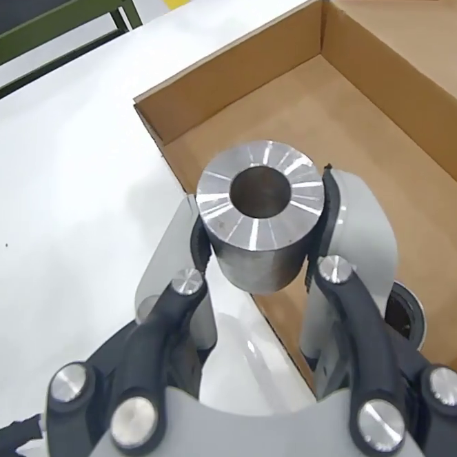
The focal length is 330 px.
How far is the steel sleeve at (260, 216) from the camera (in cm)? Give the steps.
True span ≈ 4.0 cm
Endpoints: (208, 237), (324, 191)
Span in the image = √((324 - 208)² + (237 - 191)²) = 125 px
Depth = focal length × true span / span in the image = 330 × 4.0 / 125 = 10.6 cm
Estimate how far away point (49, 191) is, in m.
0.34
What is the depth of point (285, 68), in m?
0.35
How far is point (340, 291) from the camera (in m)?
0.08
